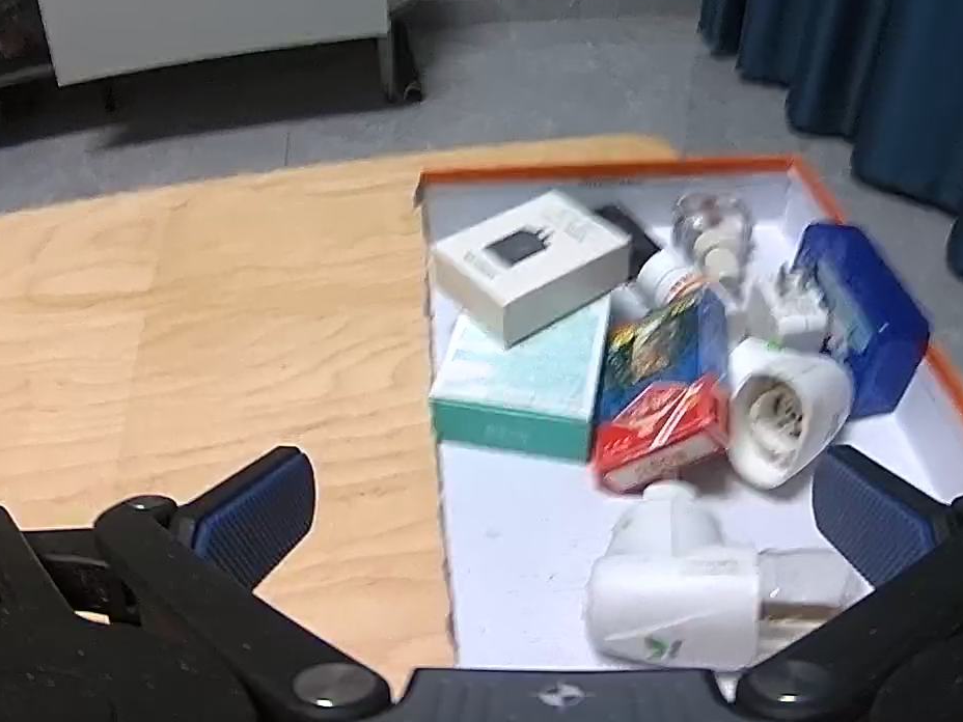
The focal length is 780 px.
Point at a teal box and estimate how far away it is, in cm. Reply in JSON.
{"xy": [524, 389], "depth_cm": 30.7}
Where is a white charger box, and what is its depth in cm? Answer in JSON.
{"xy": [534, 265], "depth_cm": 32.4}
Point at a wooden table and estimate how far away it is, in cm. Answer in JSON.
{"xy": [156, 337], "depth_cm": 37.1}
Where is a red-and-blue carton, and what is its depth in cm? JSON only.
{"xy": [664, 389], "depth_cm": 29.5}
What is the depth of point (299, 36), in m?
1.179
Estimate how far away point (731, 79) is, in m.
1.569
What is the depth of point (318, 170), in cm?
50.3
